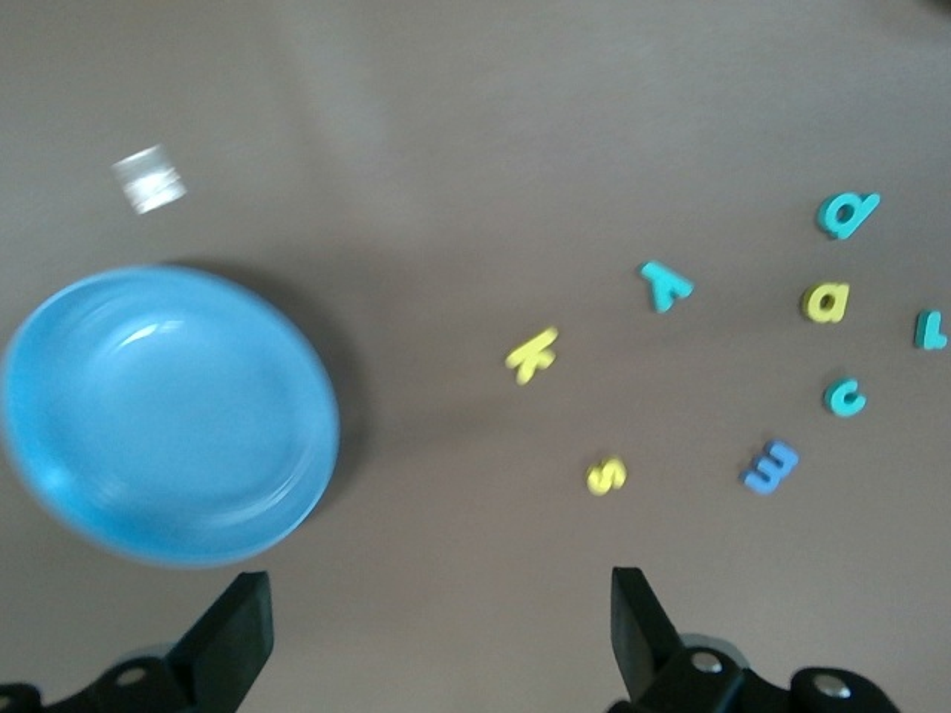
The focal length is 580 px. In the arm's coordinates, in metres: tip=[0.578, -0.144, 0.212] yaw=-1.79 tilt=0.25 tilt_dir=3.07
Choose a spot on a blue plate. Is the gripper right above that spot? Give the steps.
Blue plate: pixel (173, 424)
Where the gripper would land: (450, 348)
Gap right in the picture ≈ -0.181 m
Gap up in the picture ≈ -0.041 m
Picture right, in the arm's axes = (cos(yaw), sin(yaw)) = (cos(-1.79), sin(-1.79)) = (-0.217, -0.976)
Picture up, in the arm's axes = (-sin(yaw), cos(yaw)) = (0.976, -0.217)
Move = gap right × picture right + gap up × picture up = -0.181 × (-0.217, -0.976) + (-0.041) × (0.976, -0.217) = (-0.001, 0.186) m
Goal = tip + move = (0.578, -0.144) + (-0.001, 0.186) = (0.577, 0.042) m
Distance to move = √((-0.001)² + 0.186²) = 0.186 m
Lined up (within 0.02 m)? 0.186 ≥ 0.02, so no
